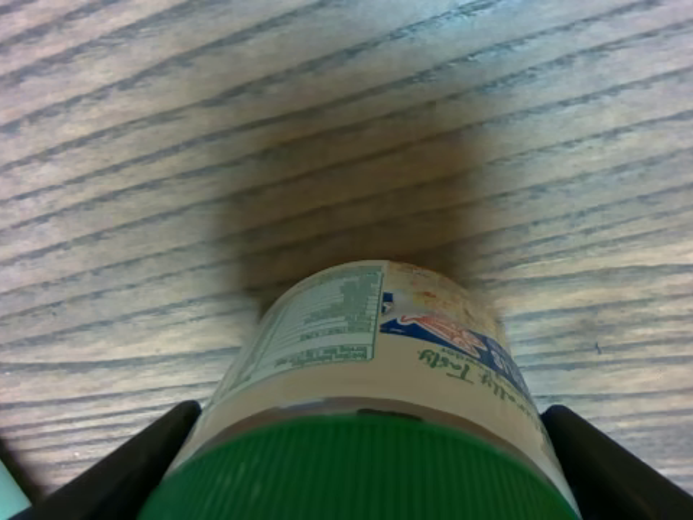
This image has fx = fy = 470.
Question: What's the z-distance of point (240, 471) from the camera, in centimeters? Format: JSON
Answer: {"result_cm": 5.9}

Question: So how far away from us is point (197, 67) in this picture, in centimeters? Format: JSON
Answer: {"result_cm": 10.6}

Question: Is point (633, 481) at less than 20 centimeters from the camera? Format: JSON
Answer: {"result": true}

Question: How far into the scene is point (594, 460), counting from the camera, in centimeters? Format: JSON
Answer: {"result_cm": 7.1}

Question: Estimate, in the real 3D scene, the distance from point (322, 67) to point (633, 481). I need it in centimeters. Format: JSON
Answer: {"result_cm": 9.6}

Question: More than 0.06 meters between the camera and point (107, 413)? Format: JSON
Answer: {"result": true}

